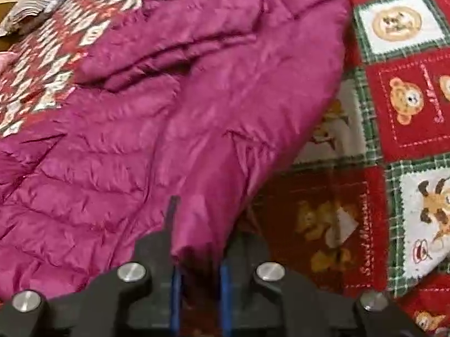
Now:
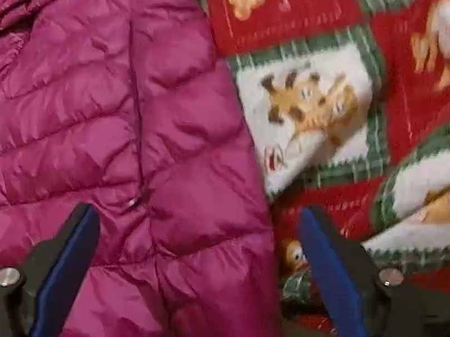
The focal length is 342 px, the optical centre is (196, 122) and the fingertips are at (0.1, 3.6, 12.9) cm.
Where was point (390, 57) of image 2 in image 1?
out of view
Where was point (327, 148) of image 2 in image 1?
out of view
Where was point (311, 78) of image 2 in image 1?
out of view
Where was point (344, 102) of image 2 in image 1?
out of view
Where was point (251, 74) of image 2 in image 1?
[411, 178]
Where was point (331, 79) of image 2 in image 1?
out of view
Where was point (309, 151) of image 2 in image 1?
[449, 248]
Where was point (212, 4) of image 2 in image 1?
[377, 103]
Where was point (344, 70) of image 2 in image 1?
out of view
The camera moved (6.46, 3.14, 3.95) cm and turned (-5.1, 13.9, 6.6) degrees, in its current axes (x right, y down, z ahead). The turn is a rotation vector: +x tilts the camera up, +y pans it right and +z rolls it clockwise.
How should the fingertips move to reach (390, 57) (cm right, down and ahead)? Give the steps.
Match in image 1: out of view, so can't triangulate
Depth by eye ≈ 15.4 cm
Right of the camera ≈ 10.1 cm
Down from the camera ≈ -3.3 cm
Offset = (right, down, depth) - fingertips = (10.1, -3.3, 15.4) - (0.1, 3.6, 12.9) = (10.0, -6.9, 2.5) cm
Is that point where the fingertips would close? no
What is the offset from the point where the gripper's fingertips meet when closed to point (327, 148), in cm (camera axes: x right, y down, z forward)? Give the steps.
Match in image 1: out of view, so can't triangulate
Depth by eye ≈ 15.7 cm
Right of the camera ≈ 6.4 cm
Down from the camera ≈ 1.3 cm
Offset = (right, down, depth) - fingertips = (6.4, 1.3, 15.7) - (0.1, 3.6, 12.9) = (6.3, -2.3, 2.8) cm
Is that point where the fingertips would close? no
